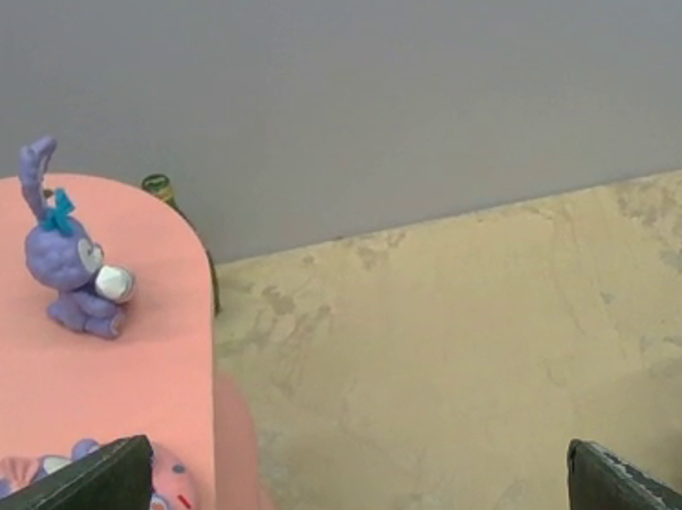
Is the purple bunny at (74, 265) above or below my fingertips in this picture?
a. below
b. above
b. above
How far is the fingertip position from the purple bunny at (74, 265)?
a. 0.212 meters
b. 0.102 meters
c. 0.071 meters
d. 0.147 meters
a. 0.212 meters
